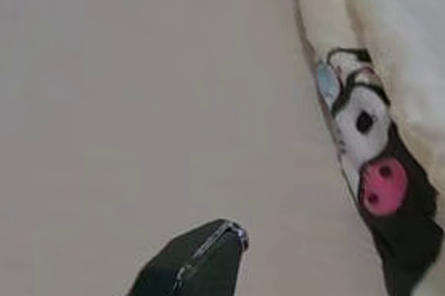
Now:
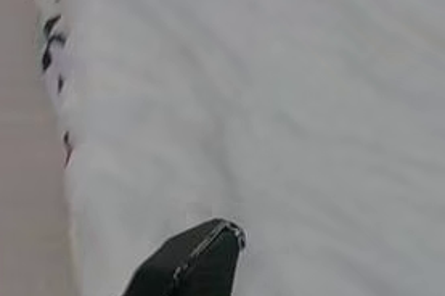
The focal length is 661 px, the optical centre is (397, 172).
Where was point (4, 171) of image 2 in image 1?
[302, 192]
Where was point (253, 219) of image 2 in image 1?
out of view
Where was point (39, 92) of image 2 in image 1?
[322, 137]
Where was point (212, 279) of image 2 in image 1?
on the gripper
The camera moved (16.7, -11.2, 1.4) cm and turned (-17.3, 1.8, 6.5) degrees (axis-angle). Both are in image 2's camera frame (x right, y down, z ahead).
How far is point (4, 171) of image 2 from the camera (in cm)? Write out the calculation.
Match in image 1: (302, 192)
Lens distortion: small
Corrected for the turn = (302, 192) rotated by (17.3, -1.8, -6.5) degrees = (268, 0)
Disparity in x = 268 - 4 = 264 px
Pixels from centre = 268 - 397 = -129 px
Depth = (focal length * move right - pixels from centre * move ahead) / disparity = (661 * 16.7 - (-129) * 1.4) / 264 = (11038.7 - (-180.6)) / 264 = 11219.3 / 264 = 42.5 cm
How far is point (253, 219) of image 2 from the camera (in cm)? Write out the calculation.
Match in image 1: out of view, so can't triangulate
Depth by eye ≈ 35.6 cm
